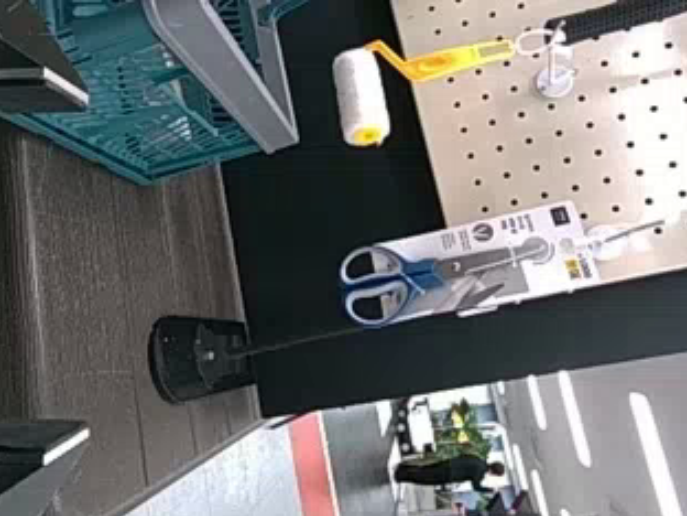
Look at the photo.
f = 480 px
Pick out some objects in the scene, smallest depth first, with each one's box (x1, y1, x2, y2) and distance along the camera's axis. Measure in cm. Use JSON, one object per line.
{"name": "blue scissors", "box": [341, 238, 553, 326], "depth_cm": 41.5}
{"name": "yellow paint roller", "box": [335, 40, 515, 148], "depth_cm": 42.6}

